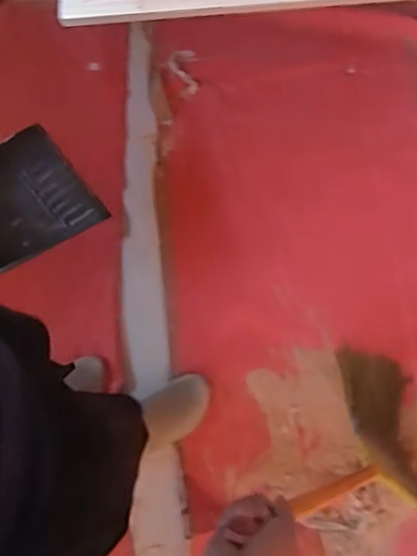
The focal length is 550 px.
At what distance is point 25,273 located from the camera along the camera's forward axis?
1.505 metres

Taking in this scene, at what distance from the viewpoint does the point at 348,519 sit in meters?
1.345

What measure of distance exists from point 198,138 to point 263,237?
34.5 centimetres

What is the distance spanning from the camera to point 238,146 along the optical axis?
1.580 metres

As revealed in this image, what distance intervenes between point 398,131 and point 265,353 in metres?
0.706

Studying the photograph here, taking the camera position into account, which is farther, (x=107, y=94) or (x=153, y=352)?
(x=107, y=94)

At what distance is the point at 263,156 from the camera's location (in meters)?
1.569

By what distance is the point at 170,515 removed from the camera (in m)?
1.379

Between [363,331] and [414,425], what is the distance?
0.783 ft

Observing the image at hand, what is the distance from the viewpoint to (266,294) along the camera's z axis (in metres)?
1.483

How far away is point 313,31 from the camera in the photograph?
1511 millimetres

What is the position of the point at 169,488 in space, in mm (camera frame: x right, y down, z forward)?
(-71, 443, 1405)

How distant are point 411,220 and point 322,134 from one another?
356 mm

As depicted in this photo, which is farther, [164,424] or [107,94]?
[107,94]

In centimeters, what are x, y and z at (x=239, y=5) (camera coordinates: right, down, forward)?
(3.9, -38.6, 73.3)

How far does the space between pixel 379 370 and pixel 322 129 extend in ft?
2.188

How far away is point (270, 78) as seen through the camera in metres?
1.556

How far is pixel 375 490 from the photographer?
1325 mm

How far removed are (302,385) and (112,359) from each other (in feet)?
1.504

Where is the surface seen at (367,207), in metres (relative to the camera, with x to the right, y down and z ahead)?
(0.436, -0.188, 1.478)
